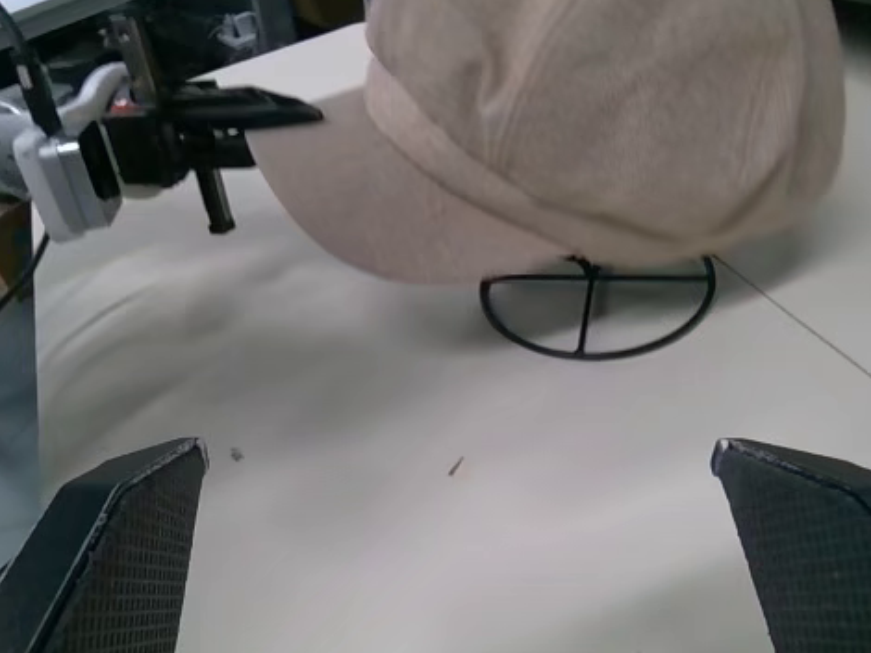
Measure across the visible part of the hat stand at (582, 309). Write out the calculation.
Actual size ≈ 11.0 cm
Opposite edges: (482, 311), (708, 308)
Size in pixels = √((708 − 482)² + (311 − 308)²) = 226 px
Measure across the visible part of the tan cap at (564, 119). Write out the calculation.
Actual size ≈ 21.8 cm
Opposite edges: (327, 119), (844, 119)
Size in pixels = 844 − 327 = 517 px
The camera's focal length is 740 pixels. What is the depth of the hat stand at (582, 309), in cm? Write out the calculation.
Depth = focal length × actual size ÷ size in pixels = 740 × 11.0 ÷ 226 = 36.0 cm
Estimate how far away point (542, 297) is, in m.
0.391
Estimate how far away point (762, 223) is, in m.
0.307
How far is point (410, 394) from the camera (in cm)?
36.0
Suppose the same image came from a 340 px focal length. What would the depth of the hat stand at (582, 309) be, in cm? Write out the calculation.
Depth = focal length × actual size ÷ size in pixels = 340 × 11.0 ÷ 226 = 16.5 cm
